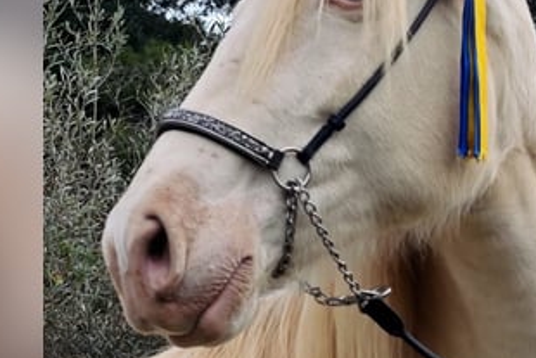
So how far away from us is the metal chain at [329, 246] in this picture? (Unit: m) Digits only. 1.099
